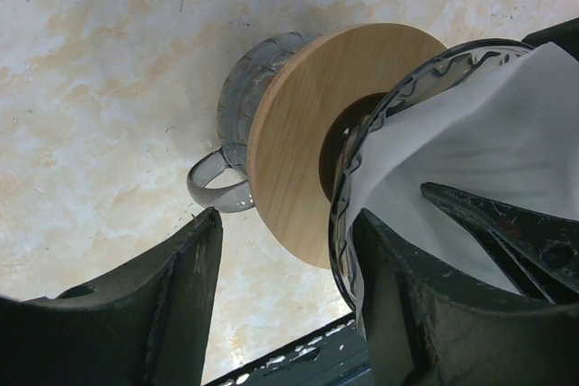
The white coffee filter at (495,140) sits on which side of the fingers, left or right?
right
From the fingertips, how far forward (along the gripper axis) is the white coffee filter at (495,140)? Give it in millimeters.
approx. 21 millimeters
